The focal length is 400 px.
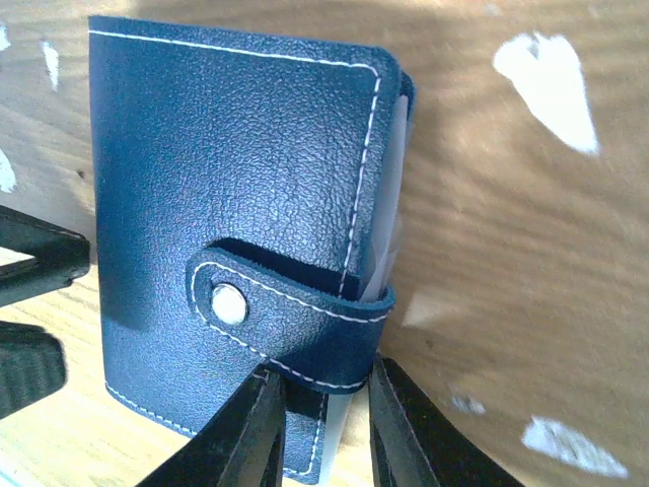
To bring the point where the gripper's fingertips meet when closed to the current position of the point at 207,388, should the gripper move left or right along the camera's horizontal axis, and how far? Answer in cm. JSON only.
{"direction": "left", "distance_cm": 3.1}

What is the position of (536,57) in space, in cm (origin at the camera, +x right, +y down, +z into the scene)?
(3.6, -3.2, 6.6)

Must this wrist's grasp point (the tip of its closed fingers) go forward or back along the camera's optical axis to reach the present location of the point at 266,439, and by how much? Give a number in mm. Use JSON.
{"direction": "back", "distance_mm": 19}

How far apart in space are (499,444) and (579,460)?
0.050 feet

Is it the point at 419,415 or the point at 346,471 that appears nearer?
the point at 419,415

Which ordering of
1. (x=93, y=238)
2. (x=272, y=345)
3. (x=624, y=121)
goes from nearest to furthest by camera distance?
(x=624, y=121), (x=272, y=345), (x=93, y=238)

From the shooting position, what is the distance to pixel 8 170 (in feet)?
0.478

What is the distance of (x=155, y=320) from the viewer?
101 mm

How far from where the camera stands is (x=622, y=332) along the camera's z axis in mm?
71

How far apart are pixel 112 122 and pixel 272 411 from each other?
2.87 inches

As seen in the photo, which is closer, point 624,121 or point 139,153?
point 624,121

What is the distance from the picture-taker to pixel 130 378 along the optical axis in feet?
0.374

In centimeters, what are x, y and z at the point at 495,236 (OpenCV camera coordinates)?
(3.3, -0.2, 7.7)

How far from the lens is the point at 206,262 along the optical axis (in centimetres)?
8.3

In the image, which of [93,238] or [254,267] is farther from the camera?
[93,238]

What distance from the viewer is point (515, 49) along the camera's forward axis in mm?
67

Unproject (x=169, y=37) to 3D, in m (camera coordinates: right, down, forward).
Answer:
(-0.030, -0.040, 0.076)

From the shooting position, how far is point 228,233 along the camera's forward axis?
0.083m

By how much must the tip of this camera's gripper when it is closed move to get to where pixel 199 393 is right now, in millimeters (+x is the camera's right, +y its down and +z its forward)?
(-34, 6, 8)

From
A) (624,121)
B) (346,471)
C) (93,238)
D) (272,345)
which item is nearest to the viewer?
(624,121)

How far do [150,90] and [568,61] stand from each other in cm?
7.8

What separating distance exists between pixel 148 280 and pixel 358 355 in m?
0.056

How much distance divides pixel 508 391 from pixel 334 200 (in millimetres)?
55

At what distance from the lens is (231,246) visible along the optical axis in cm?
8.3

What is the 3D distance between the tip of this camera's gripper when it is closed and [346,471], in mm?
33

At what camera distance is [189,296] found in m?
0.090

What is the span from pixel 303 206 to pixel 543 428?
2.67 inches
